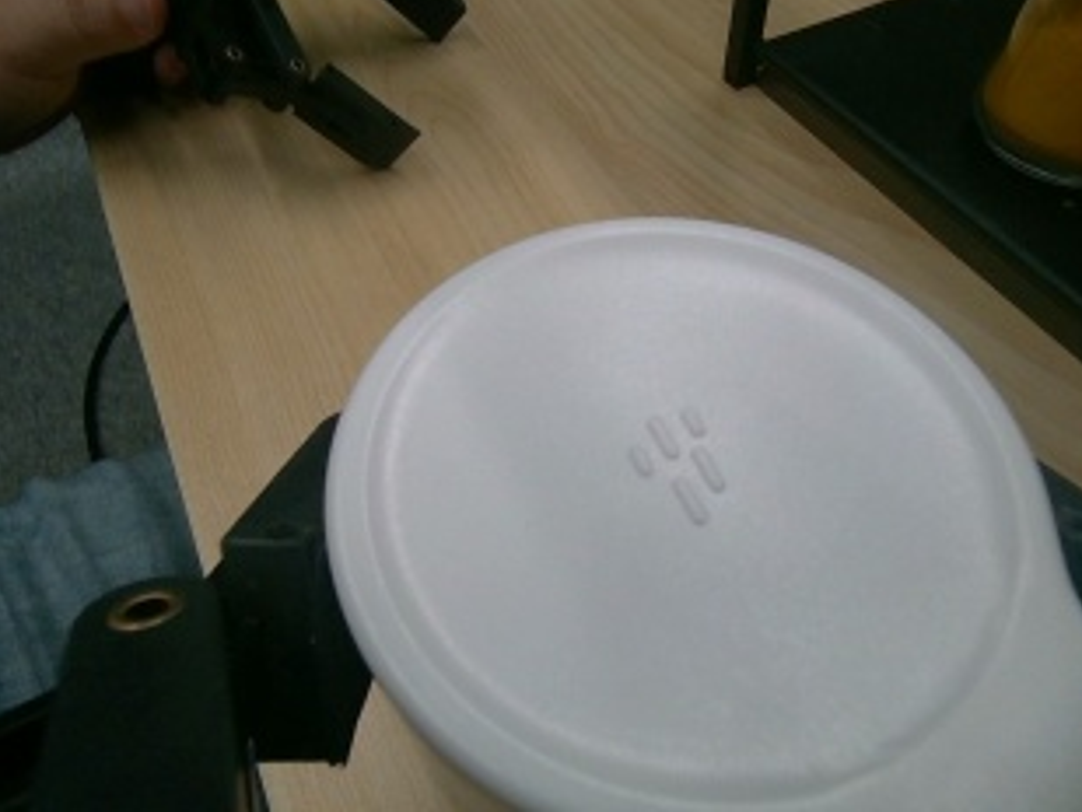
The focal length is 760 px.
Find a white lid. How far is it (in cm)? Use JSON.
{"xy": [705, 582], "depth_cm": 6.7}
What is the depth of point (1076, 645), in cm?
6.4
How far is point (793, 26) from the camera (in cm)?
34.8
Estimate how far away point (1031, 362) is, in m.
0.235
